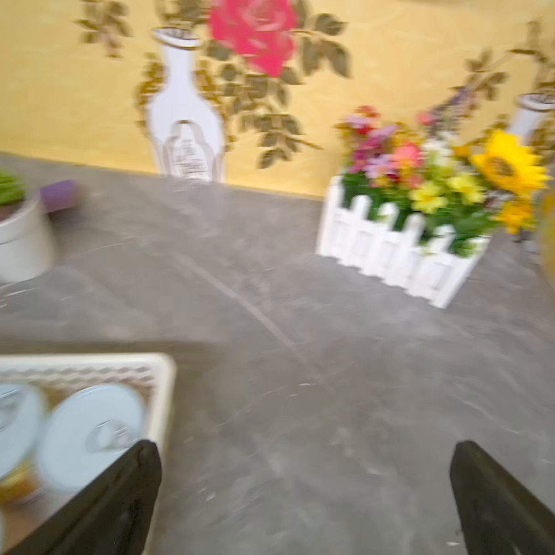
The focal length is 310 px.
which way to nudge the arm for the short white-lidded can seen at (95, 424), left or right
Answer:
In the photo, the short white-lidded can seen at (95, 424) is found to the left of the gripper.
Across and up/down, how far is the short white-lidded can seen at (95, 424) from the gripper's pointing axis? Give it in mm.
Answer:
The in-plane displacement from the gripper axis to the short white-lidded can seen at (95, 424) amounts to 164 mm to the left and 118 mm down.
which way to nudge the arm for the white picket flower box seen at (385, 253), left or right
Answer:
In the photo, the white picket flower box seen at (385, 253) is found to the right of the gripper.
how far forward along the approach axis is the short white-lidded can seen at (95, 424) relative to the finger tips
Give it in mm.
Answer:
Moving straight along its axis, the tool tip reaches the level of the short white-lidded can seen at (95, 424) after 109 mm.
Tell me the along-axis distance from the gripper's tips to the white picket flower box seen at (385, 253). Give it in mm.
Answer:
Along the tool axis, the white picket flower box seen at (385, 253) sits beyond the tool tip by 350 mm.
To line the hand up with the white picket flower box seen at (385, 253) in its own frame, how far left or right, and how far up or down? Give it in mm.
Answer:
Aligning the claw with the white picket flower box seen at (385, 253) in gripper coordinates takes 118 mm to the right and 79 mm down.
